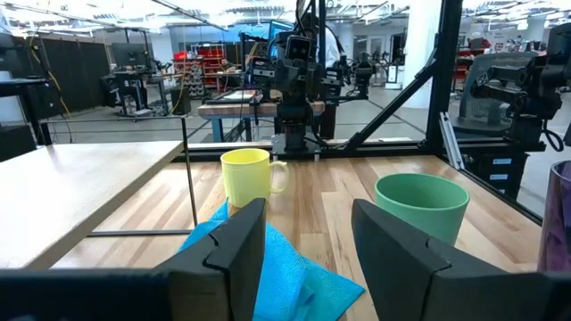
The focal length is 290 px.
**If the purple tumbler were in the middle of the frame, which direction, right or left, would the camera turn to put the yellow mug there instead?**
Left.

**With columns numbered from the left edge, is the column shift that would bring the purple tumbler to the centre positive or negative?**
Negative.

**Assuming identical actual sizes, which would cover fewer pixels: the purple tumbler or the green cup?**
The green cup.

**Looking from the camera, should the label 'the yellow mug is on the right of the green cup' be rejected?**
Yes.

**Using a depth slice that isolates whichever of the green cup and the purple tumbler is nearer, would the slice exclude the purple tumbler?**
No.

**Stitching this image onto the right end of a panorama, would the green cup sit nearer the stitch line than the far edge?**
No.

